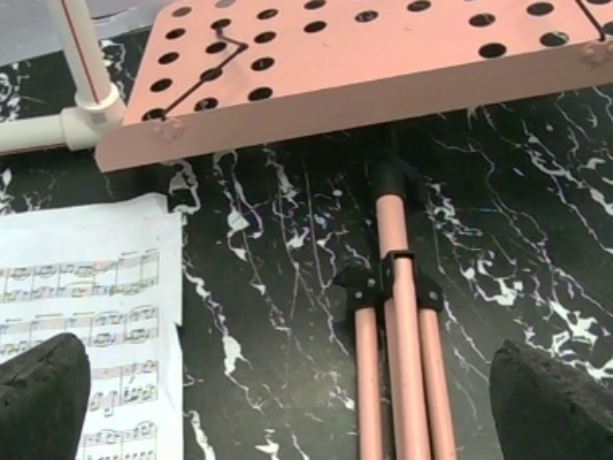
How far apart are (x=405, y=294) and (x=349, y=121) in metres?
0.128

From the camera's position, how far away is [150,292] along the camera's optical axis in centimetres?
47.8

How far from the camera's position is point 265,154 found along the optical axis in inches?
22.18

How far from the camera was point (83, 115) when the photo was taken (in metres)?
0.539

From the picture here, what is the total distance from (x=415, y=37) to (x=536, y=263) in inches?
7.57

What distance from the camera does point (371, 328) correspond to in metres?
0.440

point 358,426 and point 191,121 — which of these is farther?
point 191,121

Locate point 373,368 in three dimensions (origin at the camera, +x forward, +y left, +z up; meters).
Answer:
(0.425, -0.041, -0.085)

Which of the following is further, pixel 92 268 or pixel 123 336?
pixel 92 268

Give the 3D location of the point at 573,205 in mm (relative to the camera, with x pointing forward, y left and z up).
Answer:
(526, -200, 18)

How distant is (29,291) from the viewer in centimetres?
48.2

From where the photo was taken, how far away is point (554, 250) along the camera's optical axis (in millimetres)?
501

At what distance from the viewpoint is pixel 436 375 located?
1.386 ft

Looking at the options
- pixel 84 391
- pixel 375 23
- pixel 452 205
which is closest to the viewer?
pixel 84 391

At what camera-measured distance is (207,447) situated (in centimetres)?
41.4

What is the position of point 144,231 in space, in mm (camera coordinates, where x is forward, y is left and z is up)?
(512, 119, -1)

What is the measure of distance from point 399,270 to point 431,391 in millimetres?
76

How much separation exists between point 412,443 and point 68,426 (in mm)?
268

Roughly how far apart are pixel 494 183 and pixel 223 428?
27.8 centimetres

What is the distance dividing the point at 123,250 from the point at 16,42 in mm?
269

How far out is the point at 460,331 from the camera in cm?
46.1

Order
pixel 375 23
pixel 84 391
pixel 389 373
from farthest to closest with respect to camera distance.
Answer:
pixel 375 23, pixel 389 373, pixel 84 391

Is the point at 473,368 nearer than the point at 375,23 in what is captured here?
Yes
